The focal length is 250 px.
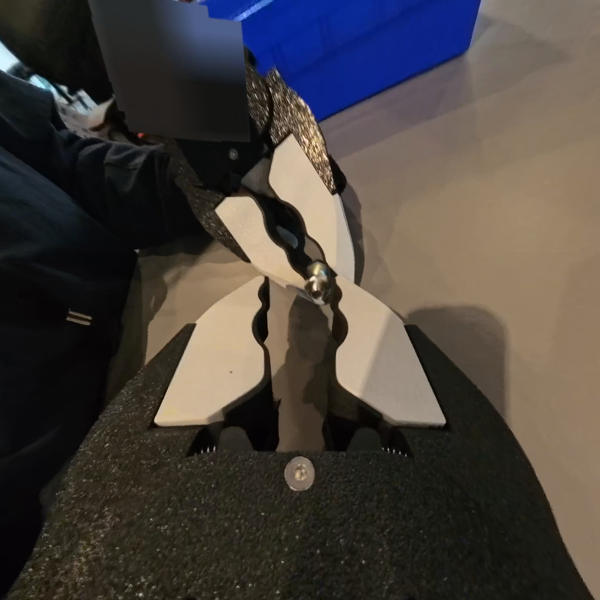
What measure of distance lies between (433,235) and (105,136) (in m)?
1.457

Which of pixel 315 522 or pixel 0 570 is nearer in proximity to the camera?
pixel 315 522

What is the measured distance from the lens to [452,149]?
7.89 inches

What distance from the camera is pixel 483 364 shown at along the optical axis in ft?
0.417

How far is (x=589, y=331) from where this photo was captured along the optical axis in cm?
11.9

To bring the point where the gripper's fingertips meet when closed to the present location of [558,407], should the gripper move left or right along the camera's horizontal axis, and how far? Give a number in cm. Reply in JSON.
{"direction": "right", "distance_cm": 11.3}

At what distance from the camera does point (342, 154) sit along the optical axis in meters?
0.244

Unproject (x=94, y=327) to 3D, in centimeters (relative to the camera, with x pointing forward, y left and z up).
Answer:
(20.6, 16.8, -2.3)

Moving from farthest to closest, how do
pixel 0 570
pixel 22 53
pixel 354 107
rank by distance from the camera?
pixel 354 107, pixel 0 570, pixel 22 53

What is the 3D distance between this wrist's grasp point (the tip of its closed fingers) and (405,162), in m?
0.153

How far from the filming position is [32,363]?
0.521 feet

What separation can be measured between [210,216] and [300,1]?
7.71 inches

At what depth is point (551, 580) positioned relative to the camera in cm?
3.9

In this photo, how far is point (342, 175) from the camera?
0.565 ft

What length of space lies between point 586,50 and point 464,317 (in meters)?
0.256

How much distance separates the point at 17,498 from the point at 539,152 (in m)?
0.384

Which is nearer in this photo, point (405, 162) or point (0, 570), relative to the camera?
point (0, 570)

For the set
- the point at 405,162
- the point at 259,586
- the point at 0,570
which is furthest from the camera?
the point at 405,162

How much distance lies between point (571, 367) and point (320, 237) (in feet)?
0.443

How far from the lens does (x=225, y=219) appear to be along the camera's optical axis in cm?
16.1

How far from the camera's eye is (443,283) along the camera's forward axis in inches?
6.03

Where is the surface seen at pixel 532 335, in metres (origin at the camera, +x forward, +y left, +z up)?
(0.126, -0.116, -0.018)

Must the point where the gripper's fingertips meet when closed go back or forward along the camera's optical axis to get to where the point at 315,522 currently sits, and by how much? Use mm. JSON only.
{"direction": "back", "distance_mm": 100}

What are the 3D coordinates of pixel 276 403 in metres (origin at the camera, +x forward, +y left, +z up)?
(0.152, 0.014, -0.063)

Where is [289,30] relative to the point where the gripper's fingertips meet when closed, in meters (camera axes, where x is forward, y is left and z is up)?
(0.071, 0.009, 0.219)
